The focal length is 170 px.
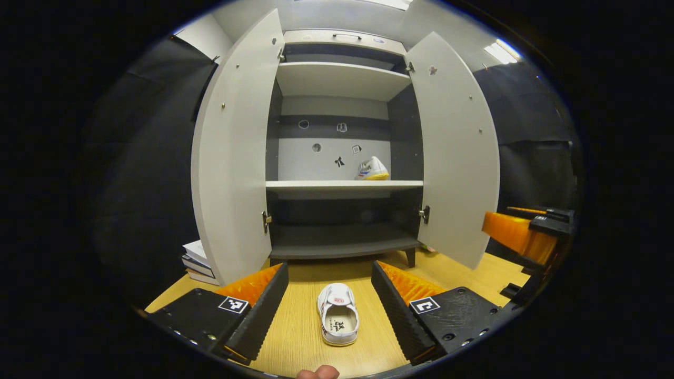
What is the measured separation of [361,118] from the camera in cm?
64.6

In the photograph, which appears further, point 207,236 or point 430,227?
point 430,227

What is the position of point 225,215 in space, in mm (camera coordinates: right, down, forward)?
(-153, 37, 202)

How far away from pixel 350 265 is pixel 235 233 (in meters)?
0.41

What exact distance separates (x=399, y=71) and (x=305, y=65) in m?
0.38

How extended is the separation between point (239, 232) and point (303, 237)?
0.27m

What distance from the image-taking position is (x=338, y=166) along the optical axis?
67.7 centimetres

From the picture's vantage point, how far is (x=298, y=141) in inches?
24.98

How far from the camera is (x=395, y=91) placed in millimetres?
539

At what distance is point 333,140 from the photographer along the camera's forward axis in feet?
2.14

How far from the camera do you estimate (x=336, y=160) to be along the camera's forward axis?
0.67 m

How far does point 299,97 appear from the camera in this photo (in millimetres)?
596

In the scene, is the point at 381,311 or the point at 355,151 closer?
the point at 381,311

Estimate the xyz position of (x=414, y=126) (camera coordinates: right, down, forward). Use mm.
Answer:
(268, -248, 479)

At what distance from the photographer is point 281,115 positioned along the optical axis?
603 millimetres

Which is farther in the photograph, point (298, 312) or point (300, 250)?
point (300, 250)

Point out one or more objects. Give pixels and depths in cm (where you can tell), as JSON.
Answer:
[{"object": "tall pale-grey shoe cabinet", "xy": [342, 84], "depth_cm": 52.6}, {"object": "light wooden floor", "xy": [300, 336]}, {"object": "yellow sole", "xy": [378, 177], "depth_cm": 43.3}]

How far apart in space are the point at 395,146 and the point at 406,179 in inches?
6.93
